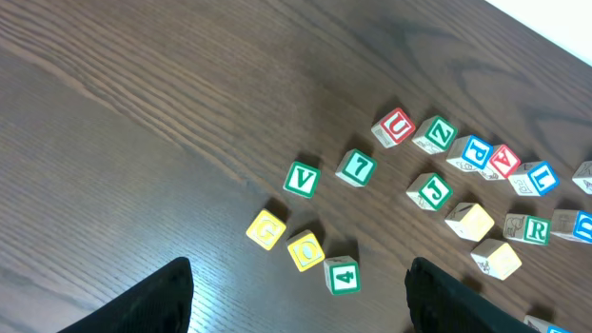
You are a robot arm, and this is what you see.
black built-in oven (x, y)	No black built-in oven in view
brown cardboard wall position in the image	Can't see any brown cardboard wall
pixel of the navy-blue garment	No navy-blue garment in this image
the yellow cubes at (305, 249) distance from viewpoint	0.310 m
